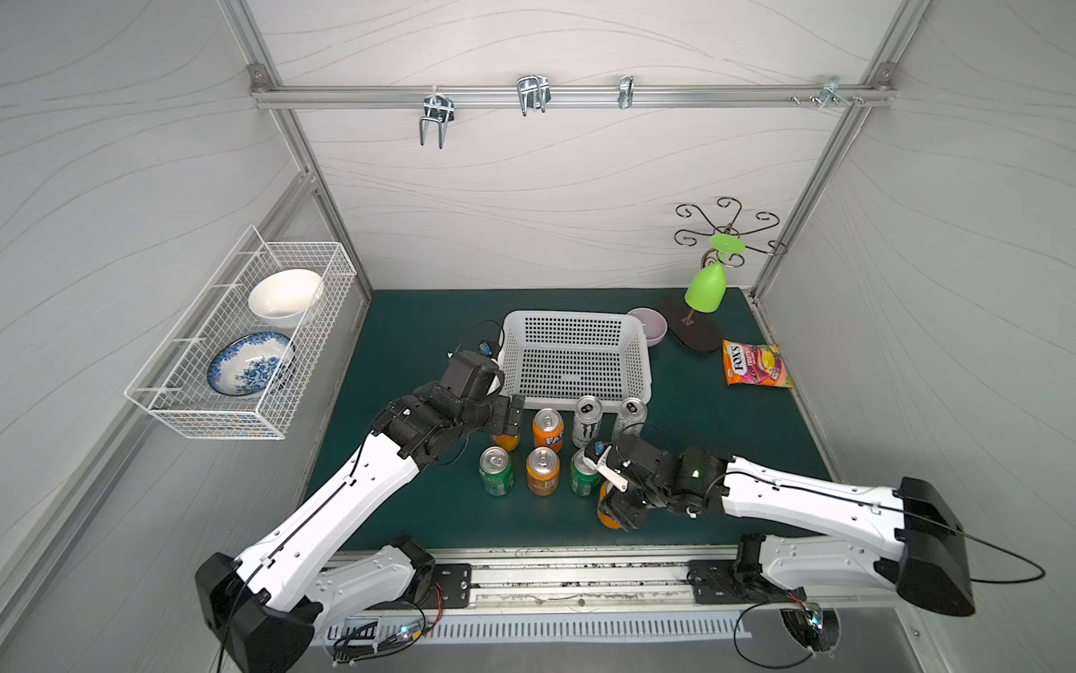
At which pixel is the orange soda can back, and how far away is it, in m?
(543, 462), 0.789 m
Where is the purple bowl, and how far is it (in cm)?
(655, 323), 112.1 cm
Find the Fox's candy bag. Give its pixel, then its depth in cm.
(744, 364), 104.6 cm
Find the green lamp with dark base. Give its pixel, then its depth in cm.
(700, 330), 114.0 cm
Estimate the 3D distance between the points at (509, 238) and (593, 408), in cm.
55.7
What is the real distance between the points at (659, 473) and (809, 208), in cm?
84.6
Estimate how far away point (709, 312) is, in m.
0.982
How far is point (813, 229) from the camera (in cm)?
104.7
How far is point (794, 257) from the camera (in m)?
1.134
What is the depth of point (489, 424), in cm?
65.9
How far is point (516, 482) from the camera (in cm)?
86.9
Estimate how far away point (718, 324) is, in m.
1.161
